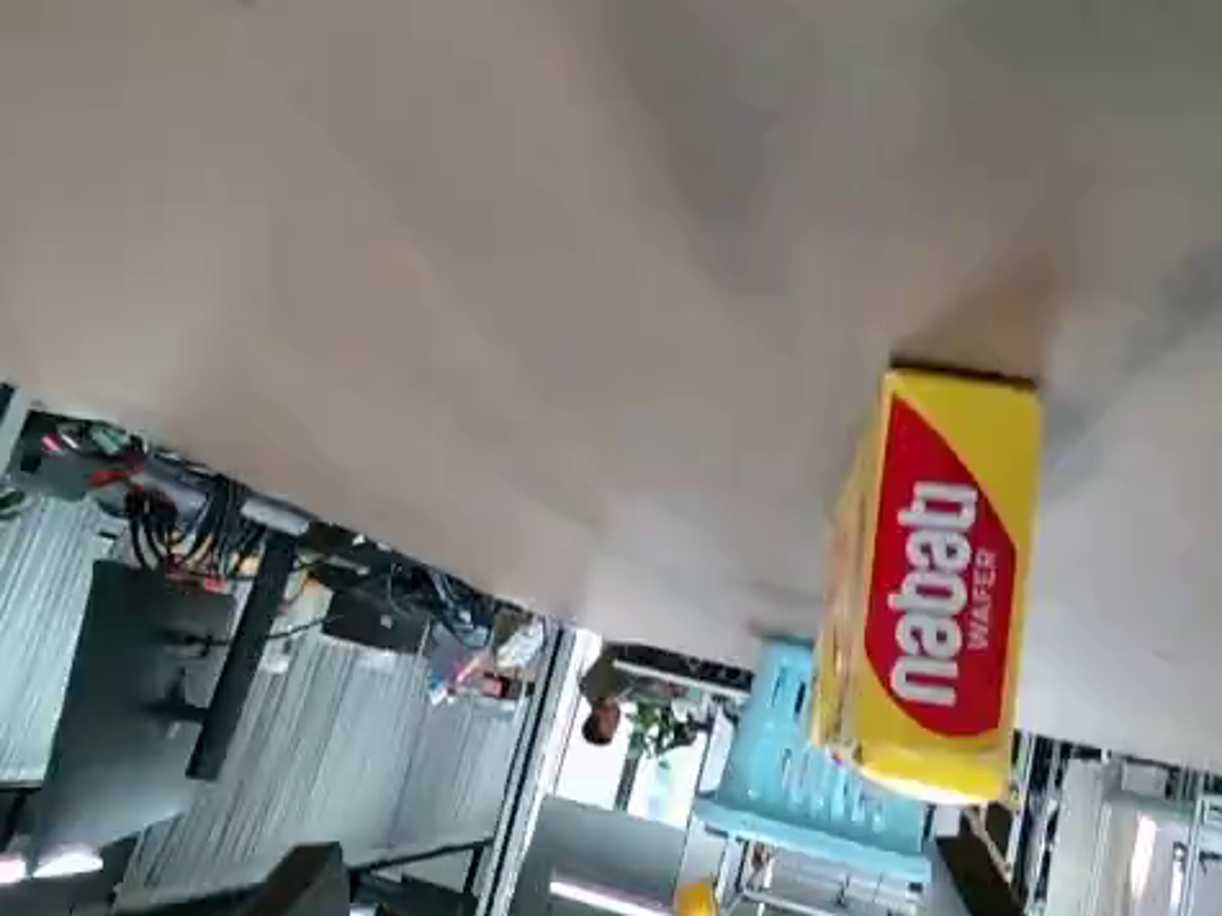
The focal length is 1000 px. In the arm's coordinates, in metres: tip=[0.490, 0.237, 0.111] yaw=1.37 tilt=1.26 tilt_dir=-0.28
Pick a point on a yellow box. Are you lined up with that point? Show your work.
Yellow box: pixel (927, 582)
Spot straight below the gripper: (811, 208)
Offset right in the image ≈ 0.043 m
Offset up in the image ≈ -0.049 m
Image right, in the arm's axes = (cos(yaw), sin(yaw)) = (cos(1.37), sin(1.37)) = (0.199, 0.980)
Image up, in the arm's axes = (-sin(yaw), cos(yaw)) = (-0.980, 0.199)
Move = offset right × image right + offset up × image up = 0.043 × (0.199, 0.980) + (-0.049) × (-0.980, 0.199) = (0.057, 0.032) m
New position = tip + move = (0.490, 0.237) + (0.057, 0.032) = (0.547, 0.269) m
Length of the move = √(0.057² + 0.032²) = 0.065 m
Lined up (within 0.02 m)? 0.065 ≥ 0.02, so no
